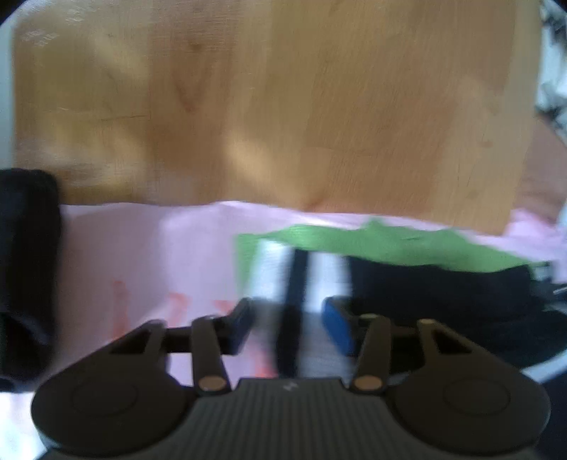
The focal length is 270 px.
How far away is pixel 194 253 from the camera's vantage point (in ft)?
0.67

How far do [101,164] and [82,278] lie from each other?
154 mm

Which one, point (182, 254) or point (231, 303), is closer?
point (231, 303)

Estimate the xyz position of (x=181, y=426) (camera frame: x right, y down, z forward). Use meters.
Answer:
(-0.023, 0.038, 0.043)

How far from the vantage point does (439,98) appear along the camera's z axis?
0.763 ft

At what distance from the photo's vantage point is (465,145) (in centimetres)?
26.5

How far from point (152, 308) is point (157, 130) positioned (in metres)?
0.19

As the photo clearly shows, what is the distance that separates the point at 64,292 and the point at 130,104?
0.19 metres

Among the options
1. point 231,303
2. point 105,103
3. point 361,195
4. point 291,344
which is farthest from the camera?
point 361,195

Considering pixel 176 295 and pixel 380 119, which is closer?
pixel 176 295

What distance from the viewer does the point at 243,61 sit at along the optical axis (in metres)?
0.20

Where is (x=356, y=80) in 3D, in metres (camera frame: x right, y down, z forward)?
(0.067, -0.166, 0.223)

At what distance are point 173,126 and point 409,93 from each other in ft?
0.83

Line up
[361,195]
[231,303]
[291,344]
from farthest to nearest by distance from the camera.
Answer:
[361,195] > [231,303] > [291,344]

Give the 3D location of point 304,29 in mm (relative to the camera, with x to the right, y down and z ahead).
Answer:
(14, -203, 187)

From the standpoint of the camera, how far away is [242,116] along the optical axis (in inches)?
9.41

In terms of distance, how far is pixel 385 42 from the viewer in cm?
19.6

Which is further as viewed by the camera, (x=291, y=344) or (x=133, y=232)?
(x=133, y=232)

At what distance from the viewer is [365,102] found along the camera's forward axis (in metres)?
0.24

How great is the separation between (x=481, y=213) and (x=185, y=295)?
0.39m

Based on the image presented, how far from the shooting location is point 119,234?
20.7 centimetres

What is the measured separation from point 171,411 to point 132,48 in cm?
29.1

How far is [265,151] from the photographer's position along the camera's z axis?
26.3cm
